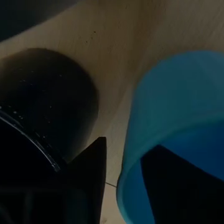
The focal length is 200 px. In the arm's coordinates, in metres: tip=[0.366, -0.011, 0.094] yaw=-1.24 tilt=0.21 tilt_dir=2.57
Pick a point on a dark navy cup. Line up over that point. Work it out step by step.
Dark navy cup: at (2, 143)
Spot straight below the gripper: (127, 148)
Error right in the picture ~ -0.098 m
Error up in the picture ~ -0.023 m (measured in the arm's xy plane; from this camera angle, the point appears above the landing spot)
Picture right, in the arm's axes = (cos(yaw), sin(yaw)) = (cos(-1.24), sin(-1.24)) = (0.325, -0.946)
Picture up, in the arm's axes = (-sin(yaw), cos(yaw)) = (0.946, 0.325)
Move = error right * picture right + error up * picture up = -0.098 * (0.325, -0.946) + (-0.023) * (0.946, 0.325) = (-0.054, 0.085) m
Goal = tip + move = (0.366, -0.011) + (-0.054, 0.085) = (0.312, 0.074) m
Distance to move = sqrt((-0.054)**2 + 0.085**2) = 0.101 m
Lined up before moving (within 0.02 m)? 0.101 >= 0.02, so no
